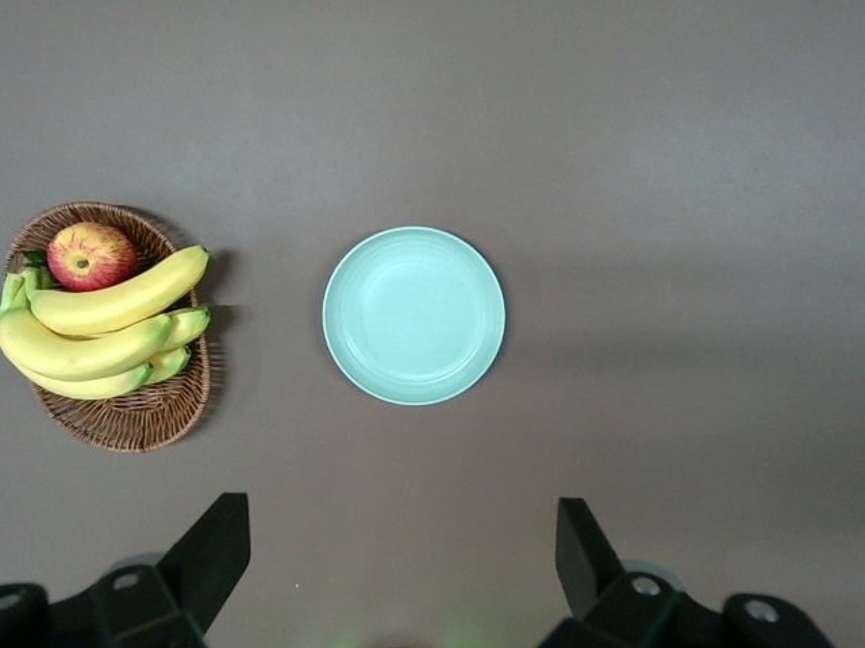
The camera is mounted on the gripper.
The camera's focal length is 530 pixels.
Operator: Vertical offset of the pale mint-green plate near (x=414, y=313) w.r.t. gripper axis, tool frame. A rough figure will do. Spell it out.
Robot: Up four centimetres.
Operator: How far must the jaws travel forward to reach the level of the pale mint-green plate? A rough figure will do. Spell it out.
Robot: Forty-three centimetres.
